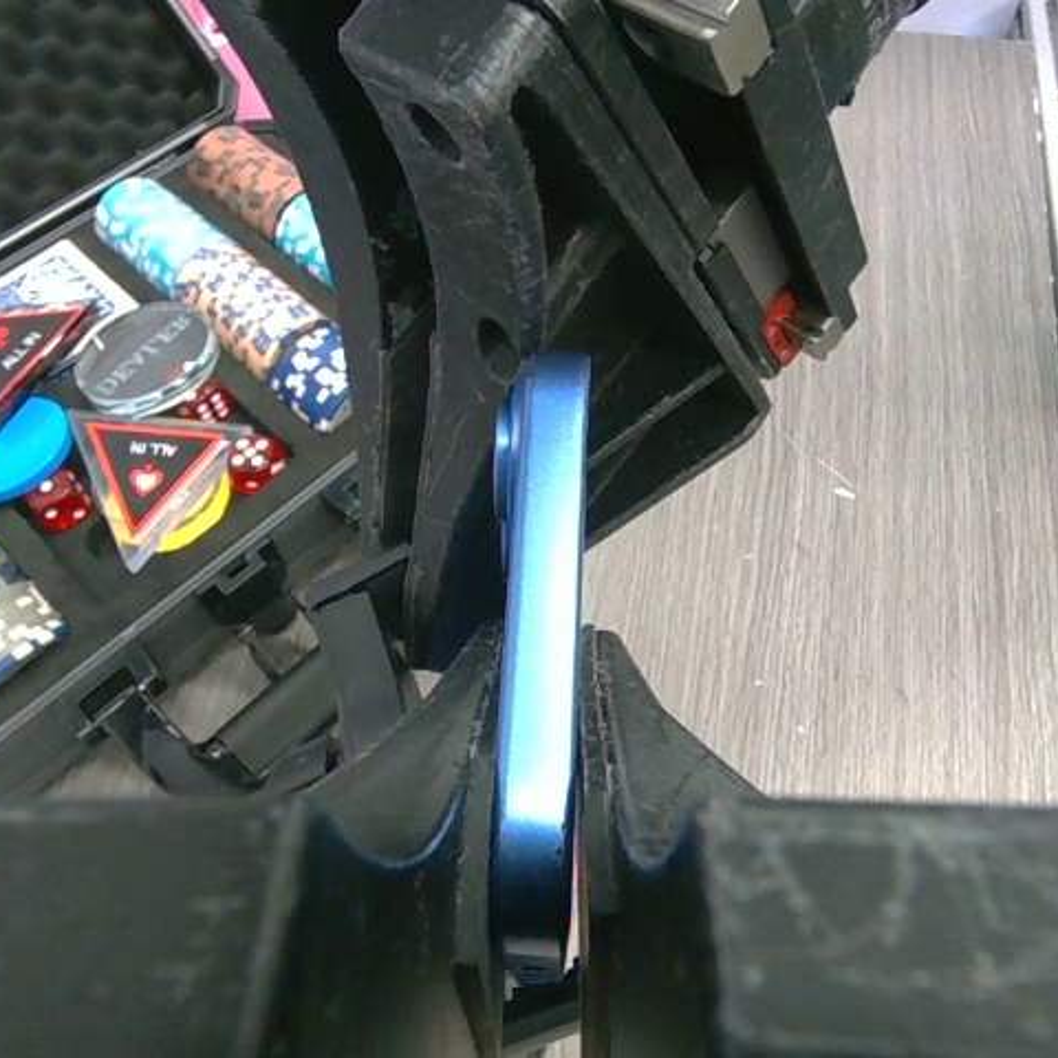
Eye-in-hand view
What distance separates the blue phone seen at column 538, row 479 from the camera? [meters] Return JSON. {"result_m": 0.107}
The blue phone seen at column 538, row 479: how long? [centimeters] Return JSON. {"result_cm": 7.1}
